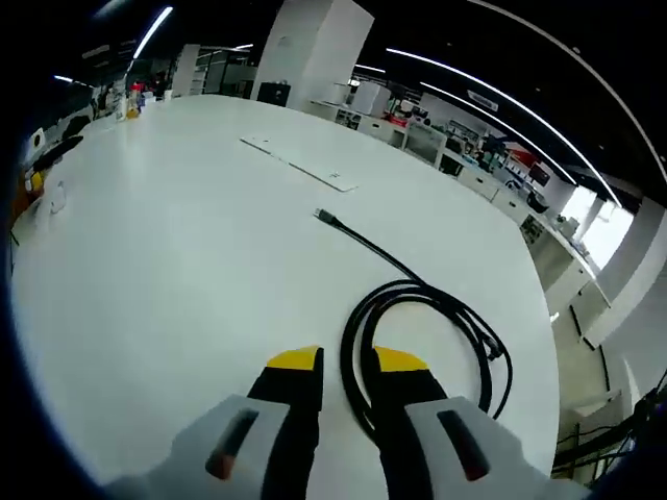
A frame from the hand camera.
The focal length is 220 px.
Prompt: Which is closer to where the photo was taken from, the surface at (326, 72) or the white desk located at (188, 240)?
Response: The white desk located at (188, 240), it seems.

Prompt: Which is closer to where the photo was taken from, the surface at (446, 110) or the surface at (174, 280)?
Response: The surface at (174, 280), it seems.

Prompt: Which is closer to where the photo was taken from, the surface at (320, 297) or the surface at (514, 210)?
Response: The surface at (320, 297), it seems.

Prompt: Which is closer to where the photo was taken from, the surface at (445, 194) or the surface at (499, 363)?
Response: The surface at (499, 363), it seems.

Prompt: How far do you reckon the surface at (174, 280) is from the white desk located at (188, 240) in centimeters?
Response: Around 5.1 centimetres.

